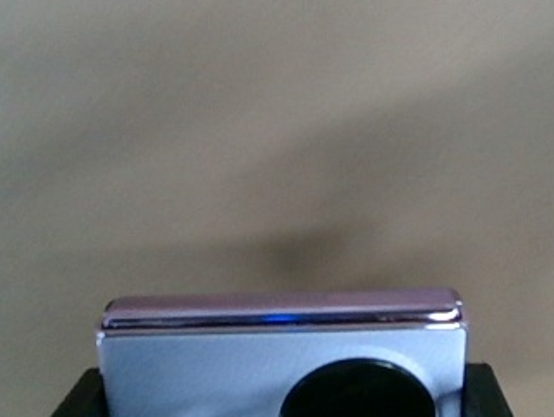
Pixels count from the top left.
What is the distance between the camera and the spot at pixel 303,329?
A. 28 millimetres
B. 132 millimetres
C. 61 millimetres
B
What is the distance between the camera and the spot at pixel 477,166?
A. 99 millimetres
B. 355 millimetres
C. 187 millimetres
C
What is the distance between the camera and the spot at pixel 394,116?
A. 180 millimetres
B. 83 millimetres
A
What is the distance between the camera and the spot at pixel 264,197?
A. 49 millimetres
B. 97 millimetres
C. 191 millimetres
C
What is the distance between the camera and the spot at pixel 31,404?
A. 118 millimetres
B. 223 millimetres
B
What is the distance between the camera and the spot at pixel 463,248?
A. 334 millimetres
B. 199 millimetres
B
